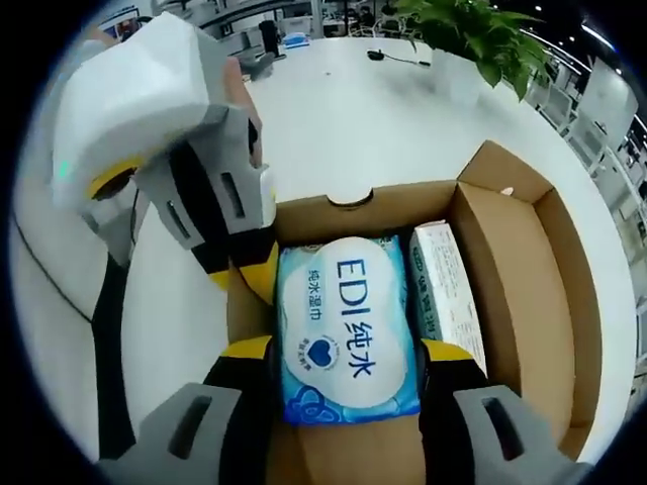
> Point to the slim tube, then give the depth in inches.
not in frame
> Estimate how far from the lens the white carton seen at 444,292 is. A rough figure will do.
5 inches
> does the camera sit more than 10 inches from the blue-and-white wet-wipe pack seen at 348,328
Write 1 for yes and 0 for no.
0
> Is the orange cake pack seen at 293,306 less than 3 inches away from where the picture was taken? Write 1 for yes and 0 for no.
no orange cake pack in view
